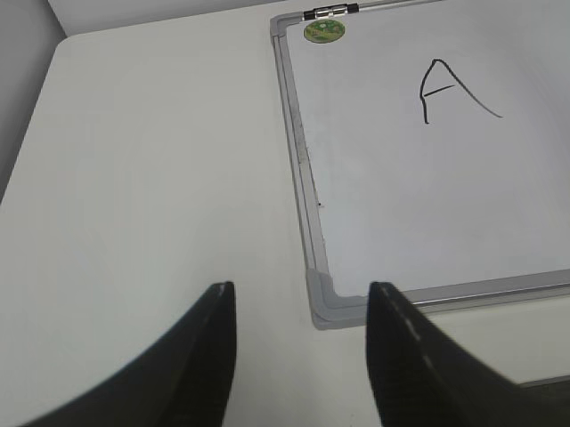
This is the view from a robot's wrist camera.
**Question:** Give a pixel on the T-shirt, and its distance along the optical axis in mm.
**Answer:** not in frame

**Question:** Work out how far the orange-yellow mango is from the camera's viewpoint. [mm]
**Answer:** not found

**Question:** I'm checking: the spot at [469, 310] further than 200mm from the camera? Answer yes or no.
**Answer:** yes

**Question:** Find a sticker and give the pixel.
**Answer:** [324, 30]

